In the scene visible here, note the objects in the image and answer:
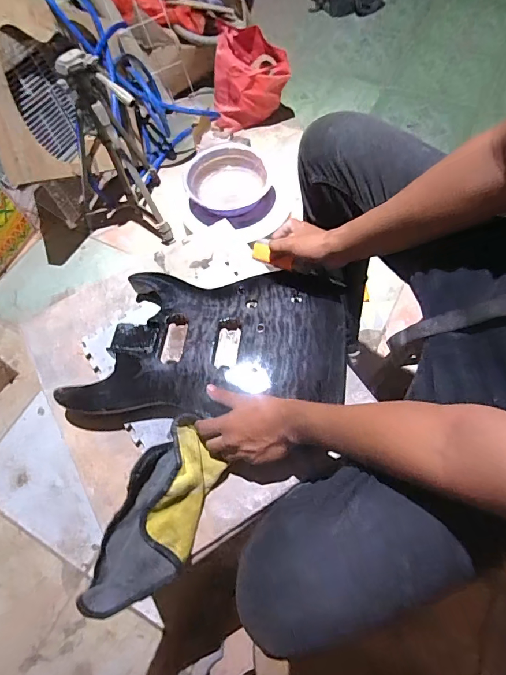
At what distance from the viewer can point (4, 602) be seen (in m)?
0.892

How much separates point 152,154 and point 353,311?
1.146m

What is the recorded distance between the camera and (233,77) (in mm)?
1378

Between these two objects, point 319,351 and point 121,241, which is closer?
point 319,351

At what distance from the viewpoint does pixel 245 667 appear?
0.770 m

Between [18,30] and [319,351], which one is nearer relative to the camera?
[319,351]

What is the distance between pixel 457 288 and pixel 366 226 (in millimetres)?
141

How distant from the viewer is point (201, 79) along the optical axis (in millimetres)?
1610

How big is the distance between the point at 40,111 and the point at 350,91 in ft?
3.771

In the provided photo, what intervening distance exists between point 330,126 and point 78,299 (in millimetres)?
529

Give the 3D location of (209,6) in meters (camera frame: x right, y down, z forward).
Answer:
(-0.172, -1.305, 1.575)

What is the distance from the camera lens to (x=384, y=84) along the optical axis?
161.1 cm

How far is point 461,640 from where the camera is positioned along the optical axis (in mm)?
879

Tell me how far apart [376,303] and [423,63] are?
3.860 ft

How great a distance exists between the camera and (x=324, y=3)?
186.1cm

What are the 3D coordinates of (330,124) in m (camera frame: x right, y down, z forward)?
(0.112, -0.307, 0.576)

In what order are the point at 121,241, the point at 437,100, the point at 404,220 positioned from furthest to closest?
the point at 437,100, the point at 121,241, the point at 404,220

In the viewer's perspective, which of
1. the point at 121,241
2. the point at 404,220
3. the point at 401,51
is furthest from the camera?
the point at 401,51

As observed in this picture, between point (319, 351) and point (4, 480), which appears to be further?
point (4, 480)

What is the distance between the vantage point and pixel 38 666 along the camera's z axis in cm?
83.0

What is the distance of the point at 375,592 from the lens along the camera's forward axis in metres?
0.326

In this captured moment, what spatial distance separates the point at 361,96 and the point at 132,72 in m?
0.874

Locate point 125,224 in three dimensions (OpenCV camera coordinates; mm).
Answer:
(-441, -389, 1376)
